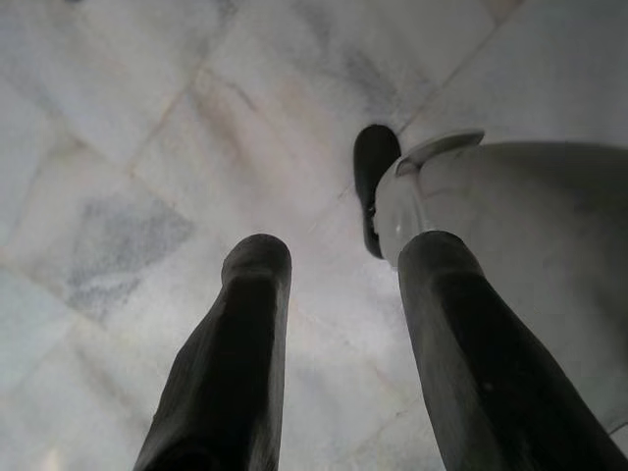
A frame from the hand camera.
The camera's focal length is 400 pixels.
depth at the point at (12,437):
70.4 cm
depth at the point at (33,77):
57.3 cm
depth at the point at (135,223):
61.1 cm
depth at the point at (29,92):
57.8 cm
